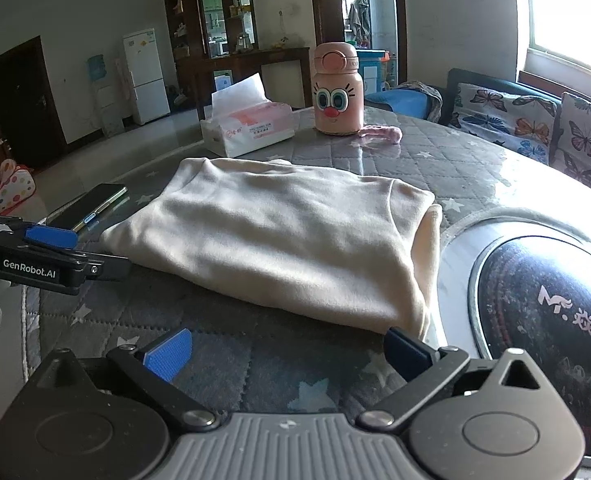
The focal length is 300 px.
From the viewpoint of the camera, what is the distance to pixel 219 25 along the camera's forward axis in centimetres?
354.2

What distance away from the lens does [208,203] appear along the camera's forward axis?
262 mm

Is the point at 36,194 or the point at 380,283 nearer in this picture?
the point at 380,283

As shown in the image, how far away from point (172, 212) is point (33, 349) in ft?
0.591

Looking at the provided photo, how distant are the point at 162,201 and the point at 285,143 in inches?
9.17

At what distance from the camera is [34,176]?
3000 mm

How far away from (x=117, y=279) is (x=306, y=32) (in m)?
2.701

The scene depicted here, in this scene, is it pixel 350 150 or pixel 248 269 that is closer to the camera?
pixel 248 269

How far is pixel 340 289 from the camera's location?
0.182 metres

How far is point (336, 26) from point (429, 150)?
8.007 feet

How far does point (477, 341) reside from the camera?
0.158 meters

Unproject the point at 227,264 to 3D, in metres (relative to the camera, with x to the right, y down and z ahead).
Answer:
(-0.047, 0.017, 0.205)

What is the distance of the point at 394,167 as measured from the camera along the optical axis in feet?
1.166

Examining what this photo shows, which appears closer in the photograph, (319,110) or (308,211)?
(308,211)

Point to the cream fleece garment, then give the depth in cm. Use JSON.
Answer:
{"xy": [296, 242], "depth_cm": 21.7}

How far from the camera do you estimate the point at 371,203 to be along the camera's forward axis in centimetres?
24.5

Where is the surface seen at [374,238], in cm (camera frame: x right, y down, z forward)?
(5.5, -0.1, 20.6)

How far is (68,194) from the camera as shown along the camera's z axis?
2384mm
